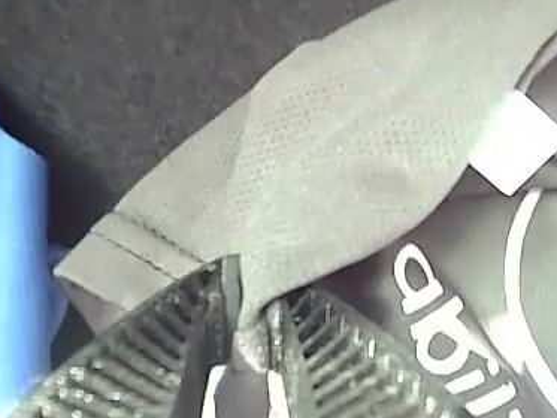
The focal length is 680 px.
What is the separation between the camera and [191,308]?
115 mm

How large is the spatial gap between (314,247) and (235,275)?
0.051 ft

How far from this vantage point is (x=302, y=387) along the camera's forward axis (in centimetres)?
9.9

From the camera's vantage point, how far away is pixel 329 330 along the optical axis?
0.364 feet

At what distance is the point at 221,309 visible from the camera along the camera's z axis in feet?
0.40

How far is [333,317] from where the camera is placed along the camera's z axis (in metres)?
0.11

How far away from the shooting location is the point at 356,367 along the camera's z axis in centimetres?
10.1

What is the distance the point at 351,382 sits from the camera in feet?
0.32

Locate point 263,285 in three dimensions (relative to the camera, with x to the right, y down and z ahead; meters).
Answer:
(-0.003, 0.014, 0.124)

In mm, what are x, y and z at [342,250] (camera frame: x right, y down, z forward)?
(12, 8, 125)

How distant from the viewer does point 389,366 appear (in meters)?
0.10

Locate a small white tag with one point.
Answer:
(520, 144)
